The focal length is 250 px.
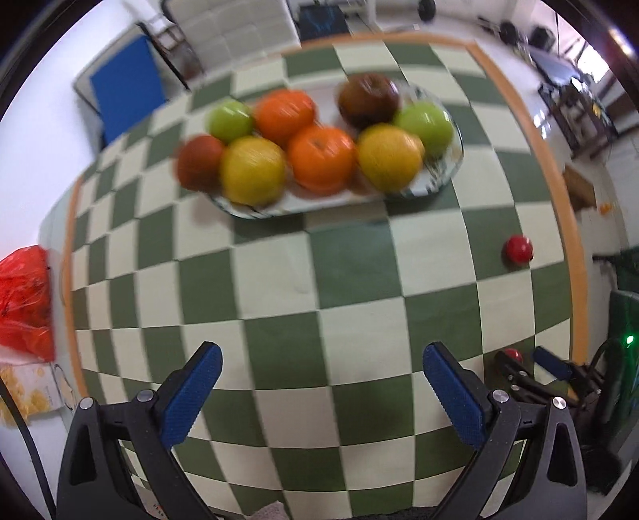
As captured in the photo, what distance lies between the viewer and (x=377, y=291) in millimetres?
221

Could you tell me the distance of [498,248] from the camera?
20.7 centimetres

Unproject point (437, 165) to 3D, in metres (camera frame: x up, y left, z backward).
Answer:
(0.105, -0.116, -0.208)

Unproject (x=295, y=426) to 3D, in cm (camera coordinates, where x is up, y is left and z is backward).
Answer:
(-16.1, 2.7, -21.7)

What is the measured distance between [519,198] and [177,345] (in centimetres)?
43.6

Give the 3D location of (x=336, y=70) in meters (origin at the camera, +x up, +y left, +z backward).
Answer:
(0.273, -0.021, -0.251)

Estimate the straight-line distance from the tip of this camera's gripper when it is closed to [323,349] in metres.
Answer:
0.099

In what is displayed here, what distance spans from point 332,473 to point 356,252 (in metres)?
0.246

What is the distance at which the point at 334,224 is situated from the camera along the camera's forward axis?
23.1 cm

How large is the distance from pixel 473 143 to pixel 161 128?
0.450 m

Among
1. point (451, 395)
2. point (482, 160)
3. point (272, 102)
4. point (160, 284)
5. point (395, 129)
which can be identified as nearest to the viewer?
point (451, 395)

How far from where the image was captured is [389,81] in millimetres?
176

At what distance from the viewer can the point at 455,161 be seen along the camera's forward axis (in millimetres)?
194

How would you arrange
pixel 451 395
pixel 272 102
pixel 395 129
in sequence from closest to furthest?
pixel 451 395
pixel 395 129
pixel 272 102

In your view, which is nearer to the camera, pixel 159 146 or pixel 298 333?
pixel 298 333

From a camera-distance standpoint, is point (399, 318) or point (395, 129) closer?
point (395, 129)

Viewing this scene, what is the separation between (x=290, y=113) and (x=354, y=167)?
81 millimetres

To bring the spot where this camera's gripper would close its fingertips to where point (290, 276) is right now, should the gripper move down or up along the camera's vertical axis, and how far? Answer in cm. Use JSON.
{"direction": "up", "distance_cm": 3.0}

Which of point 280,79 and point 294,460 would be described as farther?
point 280,79

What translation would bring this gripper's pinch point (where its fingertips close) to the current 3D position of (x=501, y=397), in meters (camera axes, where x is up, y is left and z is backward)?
(-0.011, -0.066, 0.068)

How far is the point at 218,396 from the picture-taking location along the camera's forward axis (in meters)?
0.230

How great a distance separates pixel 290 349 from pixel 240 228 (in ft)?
0.431

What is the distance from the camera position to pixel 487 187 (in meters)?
0.214

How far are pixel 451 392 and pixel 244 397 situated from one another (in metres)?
0.215

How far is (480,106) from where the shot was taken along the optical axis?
22.2cm

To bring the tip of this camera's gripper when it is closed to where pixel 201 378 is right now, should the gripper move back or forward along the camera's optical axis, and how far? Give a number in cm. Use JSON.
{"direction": "back", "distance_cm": 4.2}

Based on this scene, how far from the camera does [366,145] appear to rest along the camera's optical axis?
0.173 meters
